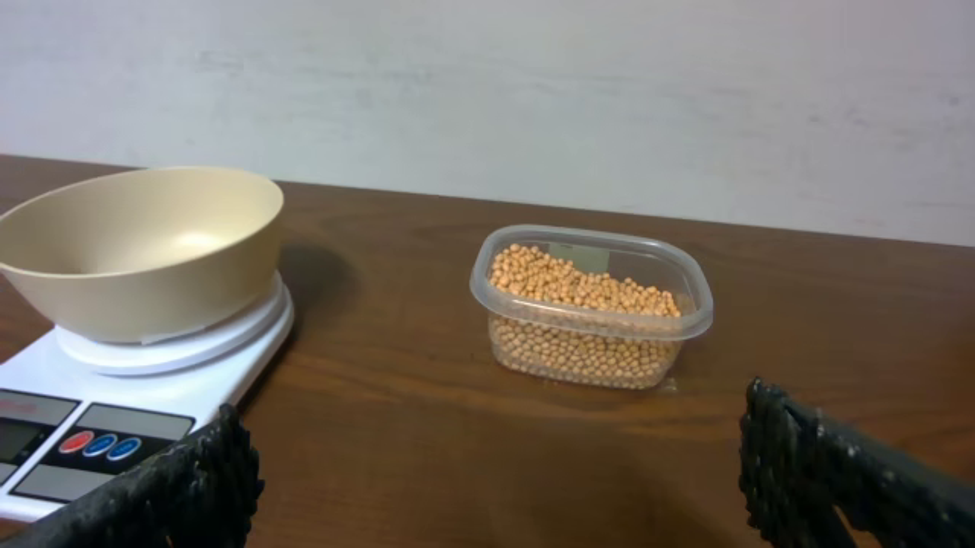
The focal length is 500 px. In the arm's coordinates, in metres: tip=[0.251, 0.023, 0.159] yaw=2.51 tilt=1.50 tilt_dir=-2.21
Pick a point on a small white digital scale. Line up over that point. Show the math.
Small white digital scale: pixel (102, 401)
Spot straight below the gripper: below the picture
Gap right in the picture ≈ -0.215 m
Gap up in the picture ≈ 0.147 m
Picture right, in the arm's axes = (cos(yaw), sin(yaw)) = (cos(2.51), sin(2.51)) = (-0.807, 0.590)
Picture up, in the arm's axes = (-sin(yaw), cos(yaw)) = (-0.590, -0.807)
Move = gap right × picture right + gap up × picture up = -0.215 × (-0.807, 0.590) + 0.147 × (-0.590, -0.807) = (0.087, -0.245) m
New position = tip + move = (0.251, 0.023) + (0.087, -0.245) = (0.338, -0.222) m
Length of the move = √(0.087² + (-0.245)²) = 0.260 m
Lined up before the move (within 0.02 m)? 0.260 ≥ 0.02, so no
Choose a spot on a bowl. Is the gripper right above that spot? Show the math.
Bowl: pixel (140, 248)
Spot straight below the gripper: below the picture
Gap right in the picture ≈ -0.260 m
Gap up in the picture ≈ 0.273 m
Picture right, in the arm's axes = (cos(yaw), sin(yaw)) = (cos(2.51), sin(2.51)) = (-0.807, 0.590)
Picture up, in the arm's axes = (-sin(yaw), cos(yaw)) = (-0.590, -0.807)
Move = gap right × picture right + gap up × picture up = -0.260 × (-0.807, 0.590) + 0.273 × (-0.590, -0.807) = (0.049, -0.374) m
New position = tip + move = (0.251, 0.023) + (0.049, -0.374) = (0.300, -0.351) m
Length of the move = √(0.049² + (-0.374)²) = 0.377 m
Lined up (within 0.02 m)? 0.377 ≥ 0.02, so no
